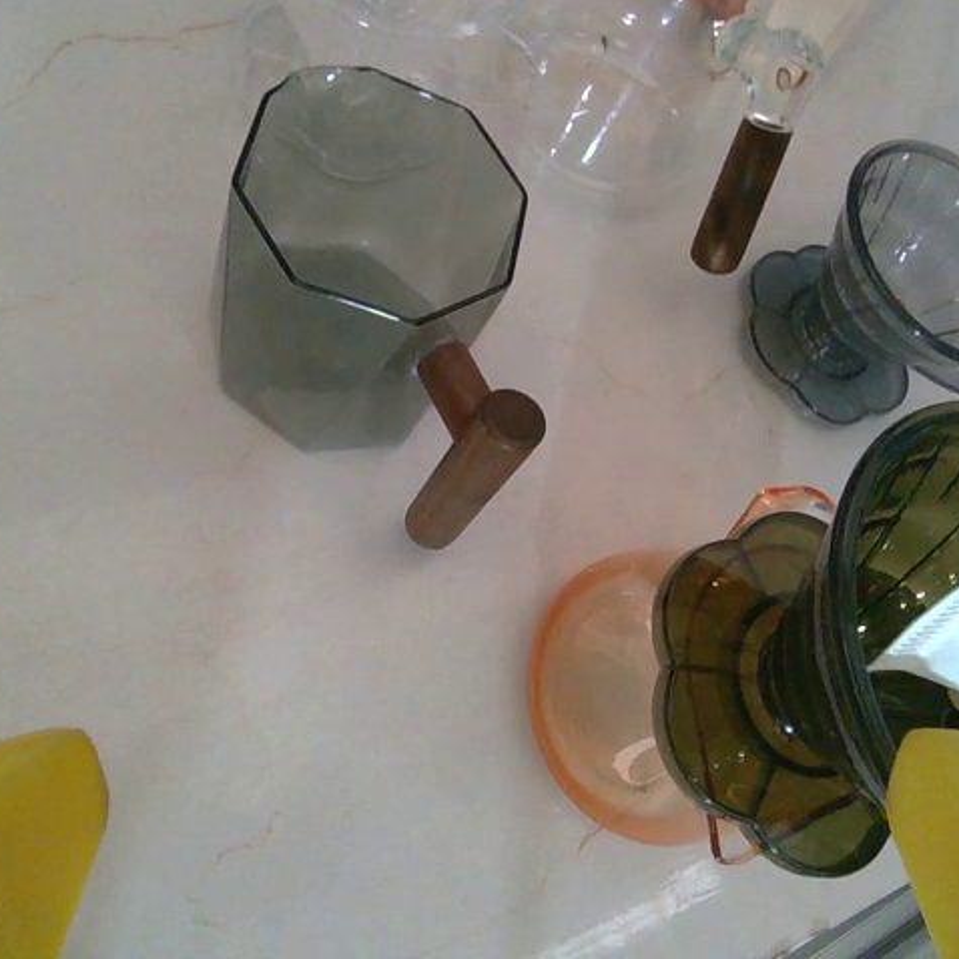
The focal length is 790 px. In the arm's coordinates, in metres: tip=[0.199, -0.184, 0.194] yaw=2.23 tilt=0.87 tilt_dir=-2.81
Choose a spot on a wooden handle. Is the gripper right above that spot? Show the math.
Wooden handle: at (757, 151)
Where the gripper would land: (298, 776)
Gap right in the picture ≈ 0.146 m
Gap up in the picture ≈ 0.223 m
Picture right, in the arm's axes = (cos(yaw), sin(yaw)) = (cos(2.23), sin(2.23)) = (-0.612, 0.790)
Picture up, in the arm's axes = (-sin(yaw), cos(yaw)) = (-0.790, -0.612)
Move = gap right * picture right + gap up * picture up = 0.146 * (-0.612, 0.790) + 0.223 * (-0.790, -0.612) = (-0.266, -0.021) m
New position = tip + move = (0.199, -0.184) + (-0.266, -0.021) = (-0.067, -0.205) m
Length of the move = sqrt((-0.266)^2 + (-0.021)^2) = 0.267 m
Lined up (within 0.02 m)? 0.267 >= 0.02, so no
